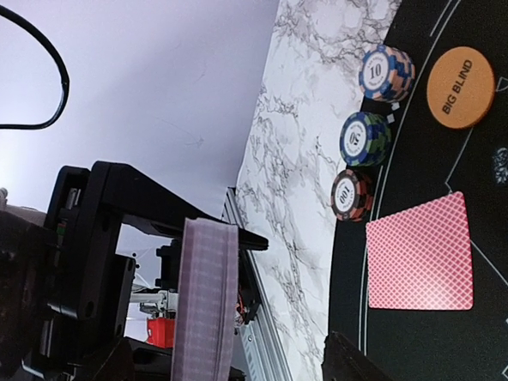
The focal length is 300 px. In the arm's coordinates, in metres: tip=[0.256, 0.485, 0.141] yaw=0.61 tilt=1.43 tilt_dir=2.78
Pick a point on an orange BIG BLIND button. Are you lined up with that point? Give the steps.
Orange BIG BLIND button: at (461, 81)
Spot straight below the gripper: (448, 323)
Error right in the image ≈ 0.067 m
Error up in the image ≈ 0.114 m
Image right, in the arm's axes = (cos(yaw), sin(yaw)) = (cos(0.61), sin(0.61)) = (0.820, 0.573)
Image up, in the arm's axes = (-sin(yaw), cos(yaw)) = (-0.573, 0.820)
Move = error right × image right + error up × image up = 0.067 × (0.820, 0.573) + 0.114 × (-0.573, 0.820) = (-0.010, 0.132) m
New position = tip + move = (0.256, 0.485) + (-0.010, 0.132) = (0.246, 0.617) m
Distance to move = √((-0.010)² + 0.132²) = 0.132 m
Lined up (within 0.02 m)? 0.132 ≥ 0.02, so no
